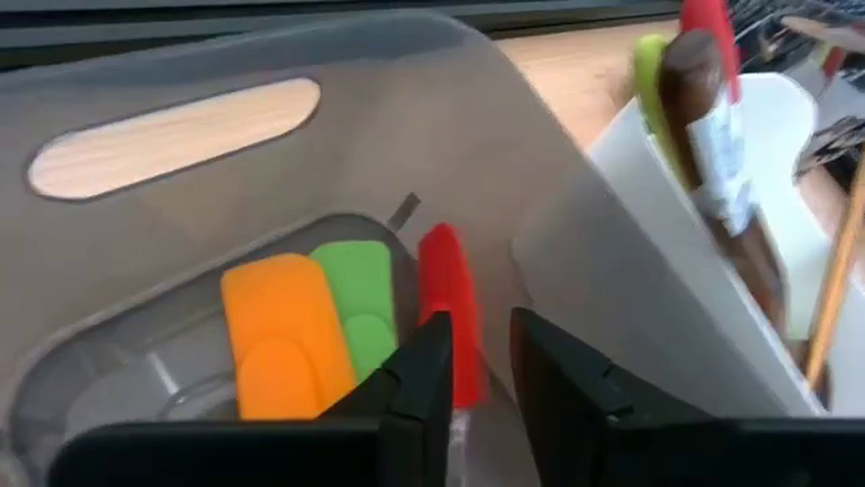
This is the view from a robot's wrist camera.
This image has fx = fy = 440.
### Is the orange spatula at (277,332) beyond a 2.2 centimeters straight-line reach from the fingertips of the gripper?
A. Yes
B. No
A.

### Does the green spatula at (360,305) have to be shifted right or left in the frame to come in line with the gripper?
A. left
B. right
B.

